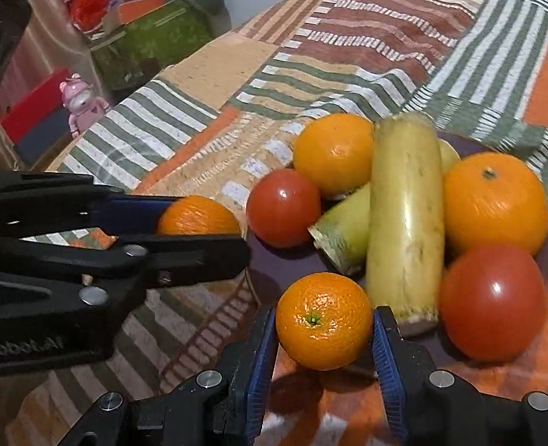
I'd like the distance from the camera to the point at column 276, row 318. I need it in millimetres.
About 112 mm
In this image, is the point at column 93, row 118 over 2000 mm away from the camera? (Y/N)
N
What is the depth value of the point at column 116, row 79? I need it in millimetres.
About 1363 mm
